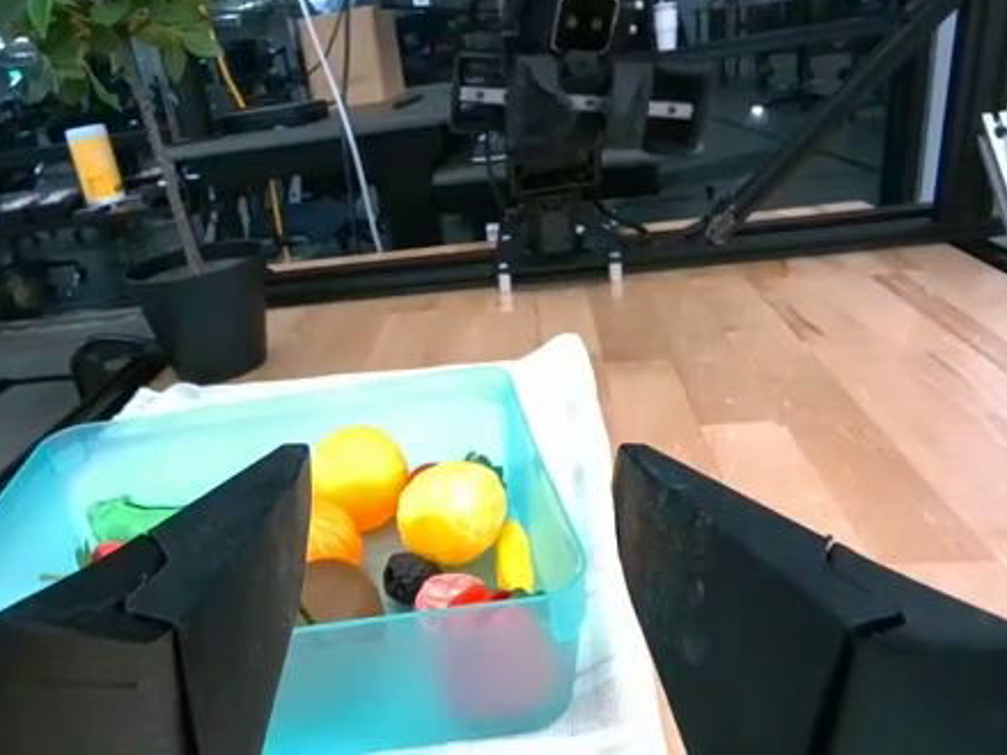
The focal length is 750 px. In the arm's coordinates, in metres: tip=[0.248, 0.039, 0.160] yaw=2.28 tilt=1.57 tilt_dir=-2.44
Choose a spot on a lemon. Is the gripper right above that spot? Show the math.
Lemon: pixel (448, 510)
Going straight down, the gripper lands: below the picture
Offset right in the picture: about -0.006 m
Offset up in the picture: about 0.187 m
Picture right, in the arm's axes = (cos(yaw), sin(yaw)) = (cos(2.28), sin(2.28)) = (-0.651, 0.759)
Picture up, in the arm's axes = (-sin(yaw), cos(yaw)) = (-0.759, -0.651)
Move = offset right * picture right + offset up * picture up = -0.006 * (-0.651, 0.759) + 0.187 * (-0.759, -0.651) = (-0.138, -0.126) m
Goal = tip + move = (0.248, 0.039) + (-0.138, -0.126) = (0.110, -0.087) m
Distance to move = sqrt((-0.138)^2 + (-0.126)^2) = 0.187 m
Lined up (within 0.02 m)? 0.187 >= 0.02, so no
